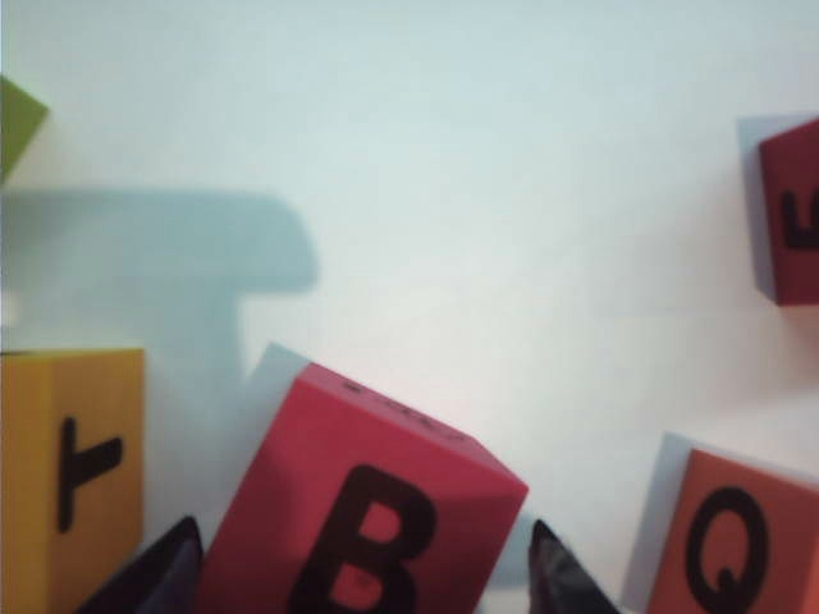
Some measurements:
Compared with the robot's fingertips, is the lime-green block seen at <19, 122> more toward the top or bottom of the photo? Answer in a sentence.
The lime-green block seen at <19, 122> is nearer the top of the photo than the robot's fingertips.
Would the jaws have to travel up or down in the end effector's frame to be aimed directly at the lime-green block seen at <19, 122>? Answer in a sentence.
For pointing at the lime-green block seen at <19, 122>, the required vertical shift in the tool frame is up.
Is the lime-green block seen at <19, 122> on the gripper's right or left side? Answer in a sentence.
To bring the tool in line with the lime-green block seen at <19, 122>, nudge it left.
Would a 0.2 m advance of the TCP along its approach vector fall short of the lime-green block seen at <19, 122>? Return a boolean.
false
